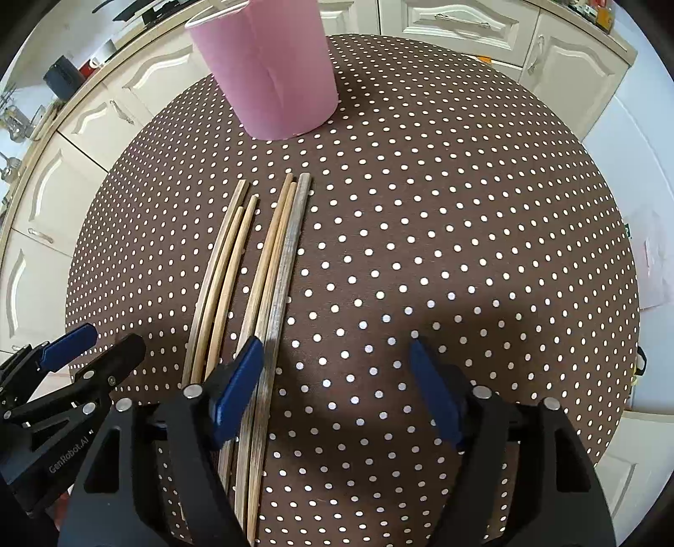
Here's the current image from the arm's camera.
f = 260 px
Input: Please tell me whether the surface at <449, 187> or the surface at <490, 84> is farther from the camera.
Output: surface at <490, 84>
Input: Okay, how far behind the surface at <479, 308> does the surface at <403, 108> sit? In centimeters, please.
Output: 4.3
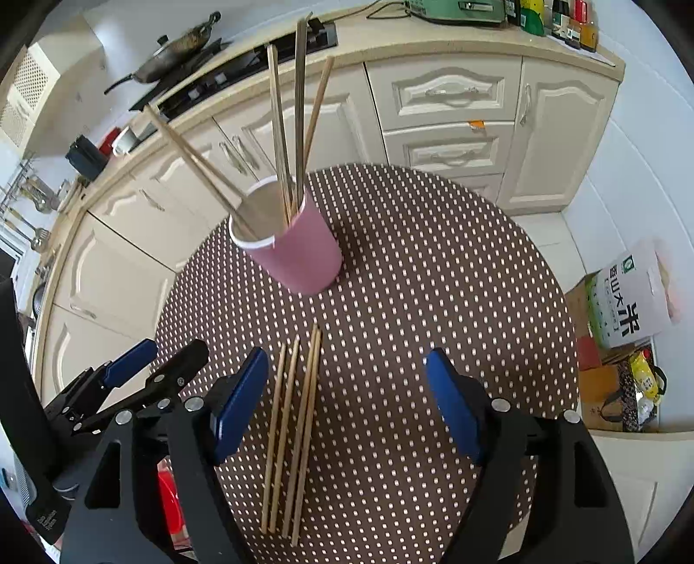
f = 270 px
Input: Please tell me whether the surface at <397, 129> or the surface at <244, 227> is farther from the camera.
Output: surface at <397, 129>
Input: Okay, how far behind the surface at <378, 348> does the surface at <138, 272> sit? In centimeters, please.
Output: 77.5
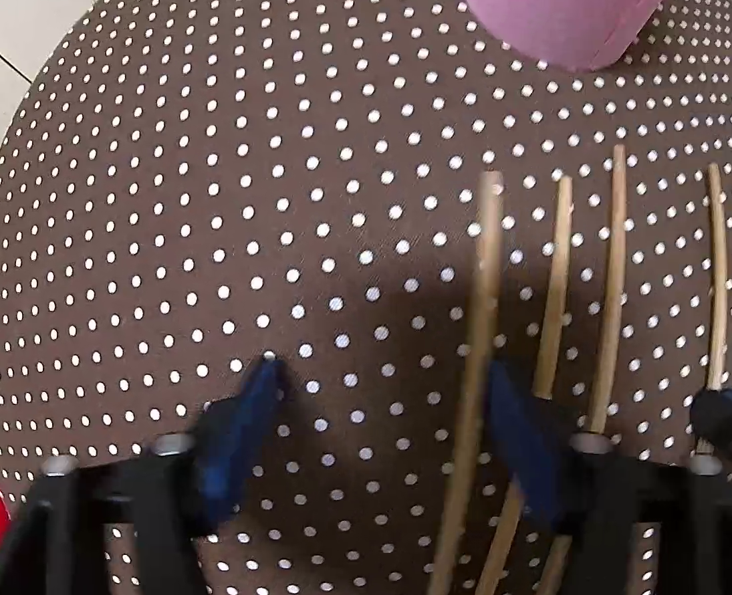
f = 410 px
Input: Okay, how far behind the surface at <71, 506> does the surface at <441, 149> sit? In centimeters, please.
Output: 5.6
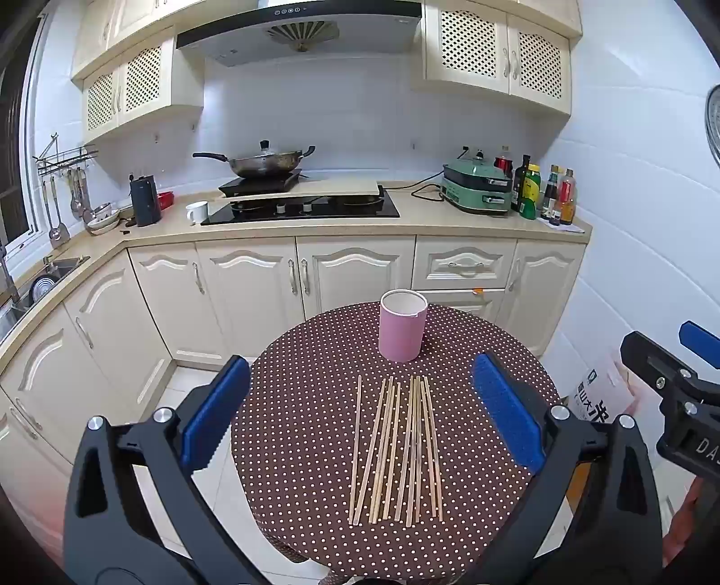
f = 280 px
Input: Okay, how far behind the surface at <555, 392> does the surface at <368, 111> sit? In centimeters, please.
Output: 83.0
